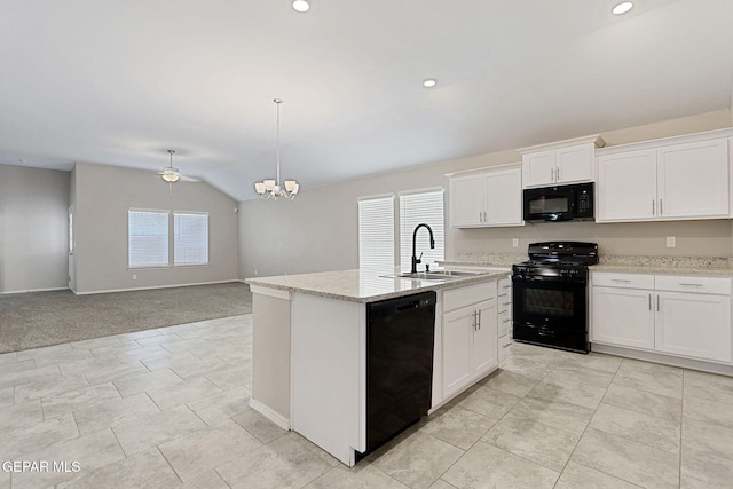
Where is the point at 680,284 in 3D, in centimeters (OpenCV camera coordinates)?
(291, 37, 323)

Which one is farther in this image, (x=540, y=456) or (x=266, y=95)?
(x=266, y=95)

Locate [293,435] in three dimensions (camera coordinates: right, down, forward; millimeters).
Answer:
(-454, 1194, 2180)

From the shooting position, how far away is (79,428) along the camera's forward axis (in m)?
2.25

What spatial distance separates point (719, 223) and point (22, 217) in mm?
12057

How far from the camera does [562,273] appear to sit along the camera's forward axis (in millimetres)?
3775

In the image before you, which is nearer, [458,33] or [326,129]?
[458,33]

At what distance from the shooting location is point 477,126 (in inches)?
176

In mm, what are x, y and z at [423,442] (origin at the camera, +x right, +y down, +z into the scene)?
(338, 1182, 2084)

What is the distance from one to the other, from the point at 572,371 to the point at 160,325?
5133 millimetres

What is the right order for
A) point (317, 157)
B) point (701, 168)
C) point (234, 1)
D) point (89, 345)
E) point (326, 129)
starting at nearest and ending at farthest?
point (234, 1) < point (701, 168) < point (89, 345) < point (326, 129) < point (317, 157)

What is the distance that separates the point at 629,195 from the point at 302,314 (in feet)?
11.7

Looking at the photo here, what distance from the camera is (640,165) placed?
139 inches

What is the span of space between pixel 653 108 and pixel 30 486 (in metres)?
5.61

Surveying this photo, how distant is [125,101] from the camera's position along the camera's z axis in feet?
13.9

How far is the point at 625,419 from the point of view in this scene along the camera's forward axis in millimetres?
2334

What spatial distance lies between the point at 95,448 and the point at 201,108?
12.6 feet

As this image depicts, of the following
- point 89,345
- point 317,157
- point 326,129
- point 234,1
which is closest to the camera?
point 234,1

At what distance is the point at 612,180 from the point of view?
371 cm

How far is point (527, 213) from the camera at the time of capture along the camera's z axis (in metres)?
4.29

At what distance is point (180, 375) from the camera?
3.18 m

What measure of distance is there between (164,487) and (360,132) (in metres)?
4.60

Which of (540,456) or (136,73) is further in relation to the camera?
(136,73)
